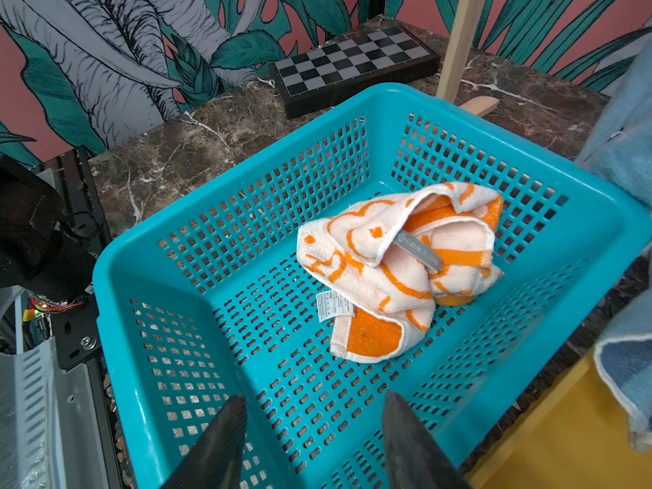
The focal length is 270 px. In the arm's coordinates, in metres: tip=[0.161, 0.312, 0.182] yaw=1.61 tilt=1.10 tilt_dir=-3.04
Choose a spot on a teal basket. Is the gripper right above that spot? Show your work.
Teal basket: pixel (125, 261)
Where the gripper would land: (333, 442)
Gap right in the picture ≈ -0.169 m
Gap up in the picture ≈ 0.115 m
Picture right, in the arm's axes = (cos(yaw), sin(yaw)) = (cos(1.61), sin(1.61)) = (-0.039, 0.999)
Picture up, in the arm's axes = (-sin(yaw), cos(yaw)) = (-0.999, -0.039)
Move = gap right × picture right + gap up × picture up = -0.169 × (-0.039, 0.999) + 0.115 × (-0.999, -0.039) = (-0.108, -0.173) m
New position = tip + move = (0.161, 0.312) + (-0.108, -0.173) = (0.053, 0.139) m
Length of the move = √((-0.108)² + (-0.173)²) = 0.204 m
Lined up (within 0.02 m)? 0.204 ≥ 0.02, so no
